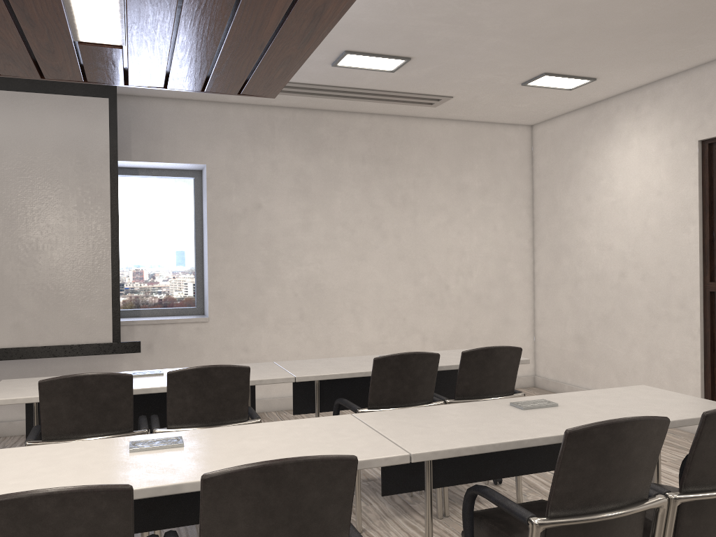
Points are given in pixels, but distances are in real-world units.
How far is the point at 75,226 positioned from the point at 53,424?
2.49 m

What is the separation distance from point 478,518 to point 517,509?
1.30 ft

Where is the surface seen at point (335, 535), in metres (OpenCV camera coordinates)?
(-0.06, 0.67, 1.56)

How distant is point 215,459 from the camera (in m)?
1.94

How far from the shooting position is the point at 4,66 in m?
3.29

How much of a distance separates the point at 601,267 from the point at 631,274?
1.24ft

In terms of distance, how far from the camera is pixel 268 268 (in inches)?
234

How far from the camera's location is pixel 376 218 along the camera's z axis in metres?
6.33

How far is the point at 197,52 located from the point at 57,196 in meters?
2.29

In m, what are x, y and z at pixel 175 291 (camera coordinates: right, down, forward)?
(-1.79, 0.22, 6.06)

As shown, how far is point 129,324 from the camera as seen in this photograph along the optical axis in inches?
217

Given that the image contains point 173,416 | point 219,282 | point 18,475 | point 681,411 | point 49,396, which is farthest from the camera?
point 219,282

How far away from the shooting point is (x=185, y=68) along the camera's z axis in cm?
336

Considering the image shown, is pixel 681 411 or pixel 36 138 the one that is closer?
pixel 681 411

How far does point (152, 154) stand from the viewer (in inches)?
220

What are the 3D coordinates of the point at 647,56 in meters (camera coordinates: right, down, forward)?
(2.18, -1.60, 4.66)

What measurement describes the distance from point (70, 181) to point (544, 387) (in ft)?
16.7

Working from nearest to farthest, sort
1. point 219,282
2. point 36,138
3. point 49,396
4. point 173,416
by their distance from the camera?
1. point 49,396
2. point 173,416
3. point 36,138
4. point 219,282

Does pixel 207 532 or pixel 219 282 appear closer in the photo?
pixel 207 532

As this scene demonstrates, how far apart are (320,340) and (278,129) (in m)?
2.10

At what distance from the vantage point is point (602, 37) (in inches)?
168

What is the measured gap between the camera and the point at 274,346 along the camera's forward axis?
597 cm

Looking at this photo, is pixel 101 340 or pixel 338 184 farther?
pixel 338 184
